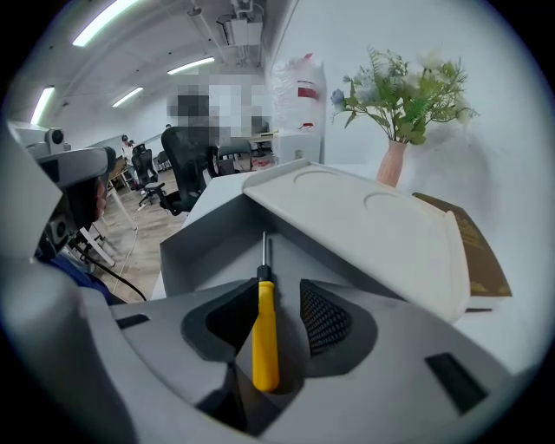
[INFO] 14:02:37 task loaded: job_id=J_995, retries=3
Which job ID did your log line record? The log line recorded job ID J_995.
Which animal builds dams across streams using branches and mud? The beaver.
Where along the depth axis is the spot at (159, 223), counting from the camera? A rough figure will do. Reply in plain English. That's 162 centimeters.
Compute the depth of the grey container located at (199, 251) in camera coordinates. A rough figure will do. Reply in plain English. About 16 centimeters from the camera.
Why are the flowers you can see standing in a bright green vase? The vase is actually pink, not bright green.
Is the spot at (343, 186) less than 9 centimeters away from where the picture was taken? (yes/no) No
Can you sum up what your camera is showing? A gripper is over a grey box with a yellow-handled screwdriver between its fingers, with a cream lid-like panel, a vase of flowers and an office-like room beyond.
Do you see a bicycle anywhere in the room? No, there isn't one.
